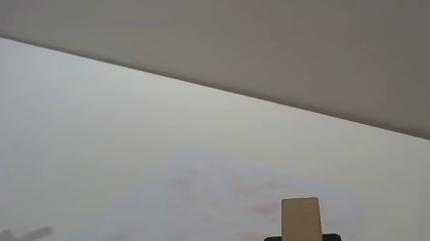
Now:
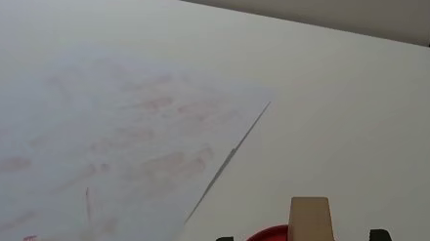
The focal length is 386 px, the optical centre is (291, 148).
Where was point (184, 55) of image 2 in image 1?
[284, 159]
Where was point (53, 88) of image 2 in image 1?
[176, 189]
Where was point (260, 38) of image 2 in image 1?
[349, 144]
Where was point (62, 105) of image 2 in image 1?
[186, 206]
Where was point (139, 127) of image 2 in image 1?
[254, 231]
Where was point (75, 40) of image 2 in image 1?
[189, 141]
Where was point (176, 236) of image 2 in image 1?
out of view
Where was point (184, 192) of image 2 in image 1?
out of view
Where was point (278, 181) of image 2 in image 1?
out of view
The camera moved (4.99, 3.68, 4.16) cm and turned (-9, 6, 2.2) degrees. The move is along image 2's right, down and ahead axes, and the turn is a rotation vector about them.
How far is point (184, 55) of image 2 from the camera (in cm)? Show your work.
In image 1: (284, 159)
Lens distortion: small
With the camera's turn undone = (284, 159) rotated by (9, -6, -2.2) degrees = (242, 99)
Parallax in x = 242 - 184 = 58 px
Pixels from centre = 242 - 291 = -49 px
Depth = (focal length × move right - pixels from centre × move ahead) / parallax = (386 × 4.99 - (-49) × 4.16) / 58 = (1926.14 - (-203.84)) / 58 = 2129.98 / 58 = 36.7 cm
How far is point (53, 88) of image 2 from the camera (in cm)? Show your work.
In image 1: (176, 189)
Lens distortion: small
With the camera's turn undone = (176, 189) rotated by (9, -6, -2.2) degrees = (132, 134)
Parallax in x = 132 - 53 = 79 px
Pixels from centre = 132 - 291 = -159 px
Depth = (focal length × move right - pixels from centre × move ahead) / parallax = (386 × 4.99 - (-159) × 4.16) / 79 = (1926.14 - (-661.44)) / 79 = 2587.58 / 79 = 32.8 cm
